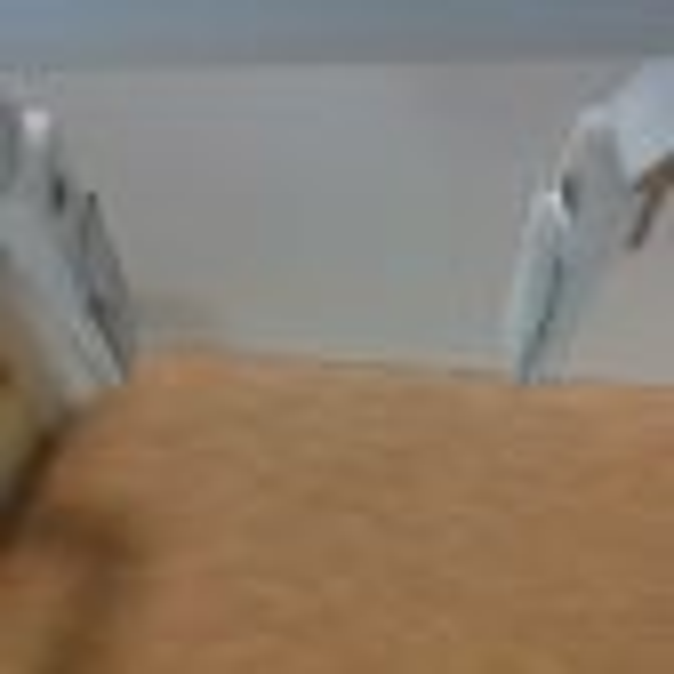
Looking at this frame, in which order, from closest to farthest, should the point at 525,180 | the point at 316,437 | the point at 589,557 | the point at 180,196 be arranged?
the point at 589,557, the point at 316,437, the point at 525,180, the point at 180,196

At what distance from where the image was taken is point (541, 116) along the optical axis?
520 mm

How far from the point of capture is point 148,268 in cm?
53.4

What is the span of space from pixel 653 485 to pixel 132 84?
0.422m

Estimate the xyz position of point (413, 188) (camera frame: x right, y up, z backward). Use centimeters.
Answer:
(4.2, 9.2, -52.0)

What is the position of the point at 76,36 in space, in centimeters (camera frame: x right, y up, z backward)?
(-18.4, 20.7, -58.3)

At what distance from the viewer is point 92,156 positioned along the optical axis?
560mm

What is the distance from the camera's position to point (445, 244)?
0.502 meters

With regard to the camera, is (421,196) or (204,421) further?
(421,196)

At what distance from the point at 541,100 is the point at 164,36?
256mm

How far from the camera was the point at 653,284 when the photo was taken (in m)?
0.466

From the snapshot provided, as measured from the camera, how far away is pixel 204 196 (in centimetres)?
54.4

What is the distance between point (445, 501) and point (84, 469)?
19.1cm

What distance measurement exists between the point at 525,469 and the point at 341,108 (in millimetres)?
276

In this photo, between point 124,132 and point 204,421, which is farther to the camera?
point 124,132

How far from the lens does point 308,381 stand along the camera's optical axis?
47.0cm

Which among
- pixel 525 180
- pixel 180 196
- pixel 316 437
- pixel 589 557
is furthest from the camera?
pixel 180 196

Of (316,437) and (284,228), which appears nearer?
(316,437)

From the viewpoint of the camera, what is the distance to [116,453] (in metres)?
0.451

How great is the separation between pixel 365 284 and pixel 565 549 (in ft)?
0.663

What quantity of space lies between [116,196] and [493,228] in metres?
0.243

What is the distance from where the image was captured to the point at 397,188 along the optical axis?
20.57 inches

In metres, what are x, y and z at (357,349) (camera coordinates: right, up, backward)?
(0.007, -0.006, -0.493)
